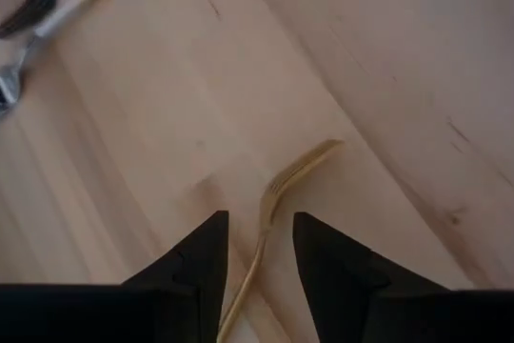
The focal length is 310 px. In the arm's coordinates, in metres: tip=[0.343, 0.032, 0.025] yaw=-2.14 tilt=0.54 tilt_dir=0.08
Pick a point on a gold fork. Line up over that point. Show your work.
Gold fork: pixel (270, 202)
Spot straight below the gripper: (288, 220)
Error right in the image ≈ -0.008 m
Error up in the image ≈ 0.008 m
Image right, in the arm's axes = (cos(yaw), sin(yaw)) = (cos(-2.14), sin(-2.14)) = (-0.539, -0.842)
Image up, in the arm's axes = (-sin(yaw), cos(yaw)) = (0.842, -0.539)
Move = error right × image right + error up × image up = -0.008 × (-0.539, -0.842) + 0.008 × (0.842, -0.539) = (0.011, 0.002) m
New position = tip + move = (0.343, 0.032) + (0.011, 0.002) = (0.354, 0.034) m
Distance to move = √(0.011² + 0.002²) = 0.011 m
Already lined up (within 0.02 m)? 0.011 < 0.02, so yes
